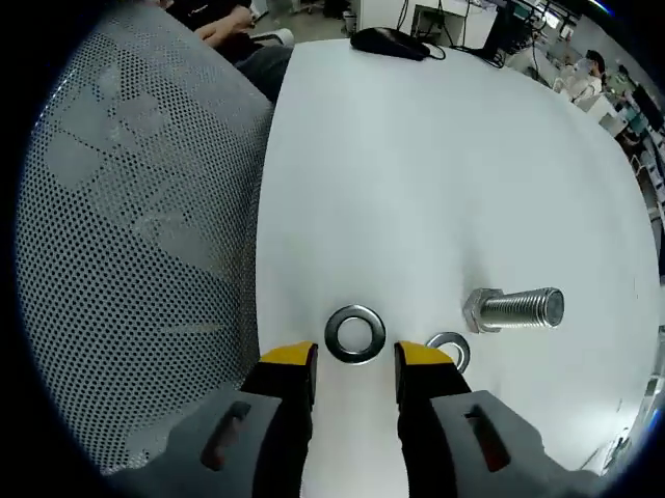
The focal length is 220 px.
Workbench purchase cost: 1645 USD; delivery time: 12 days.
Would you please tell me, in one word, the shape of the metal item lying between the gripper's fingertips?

Ring

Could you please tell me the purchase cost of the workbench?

The purchase cost of the workbench is 1645 USD.

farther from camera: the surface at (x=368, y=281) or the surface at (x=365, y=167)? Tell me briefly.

The surface at (x=365, y=167), by depth.

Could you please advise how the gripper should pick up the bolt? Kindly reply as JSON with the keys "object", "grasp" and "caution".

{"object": "bolt", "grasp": "close the fingers across the sides of the shaft", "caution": "grip firmly, as the round shaft may roll or slip"}

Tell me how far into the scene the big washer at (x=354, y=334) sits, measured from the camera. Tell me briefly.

It's about 0.119 meters away.

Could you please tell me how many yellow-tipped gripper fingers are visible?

There are two yellow-tipped gripper fingers.

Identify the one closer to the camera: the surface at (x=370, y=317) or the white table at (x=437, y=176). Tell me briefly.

Pretty sure it's the surface at (x=370, y=317).

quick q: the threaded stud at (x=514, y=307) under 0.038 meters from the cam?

no

